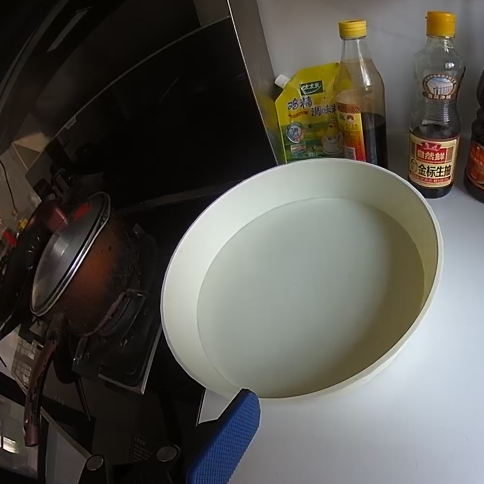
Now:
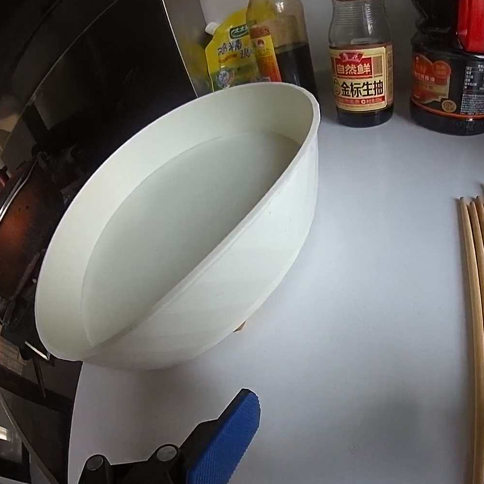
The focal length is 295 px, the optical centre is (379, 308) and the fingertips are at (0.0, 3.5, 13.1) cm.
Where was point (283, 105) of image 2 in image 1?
[380, 185]
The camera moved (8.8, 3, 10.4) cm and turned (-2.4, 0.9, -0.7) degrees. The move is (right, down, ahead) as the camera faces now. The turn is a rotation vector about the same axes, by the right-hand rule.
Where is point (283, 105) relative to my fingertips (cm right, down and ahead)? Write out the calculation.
Match in image 1: (380, 185)
Lens distortion: too large to triangulate
Estimated depth ≈ 21.0 cm
Right of the camera ≈ -8.6 cm
Down from the camera ≈ -18.4 cm
From the fingertips = (right, down, depth) - fingertips = (-8.6, -18.4, 21.0) - (0.0, 3.5, 13.1) = (-8.6, -21.9, 7.9) cm
Is that point where the fingertips would close? no
